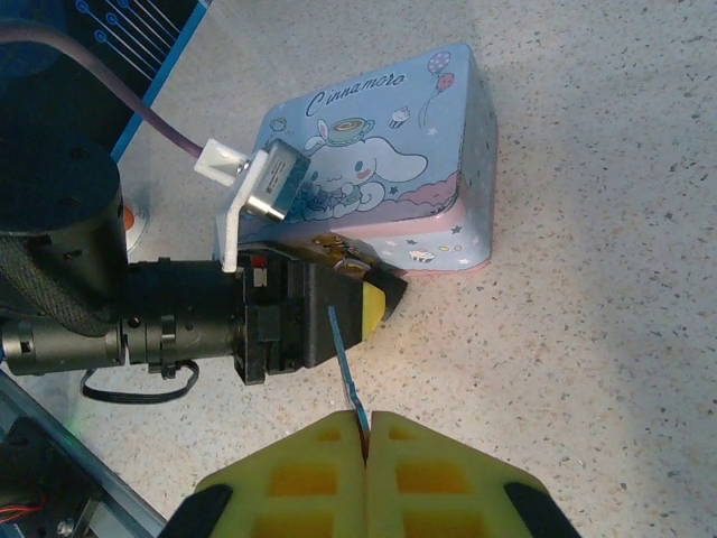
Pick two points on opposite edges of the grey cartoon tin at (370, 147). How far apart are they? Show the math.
Real span ≈ 13.1 cm
Opposite edges: (364, 257), (375, 70)
Apparent span = √((375 − 364)² + (257 − 70)²) = 187 px
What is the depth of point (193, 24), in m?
0.783
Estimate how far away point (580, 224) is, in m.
0.264
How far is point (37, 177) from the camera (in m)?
0.159
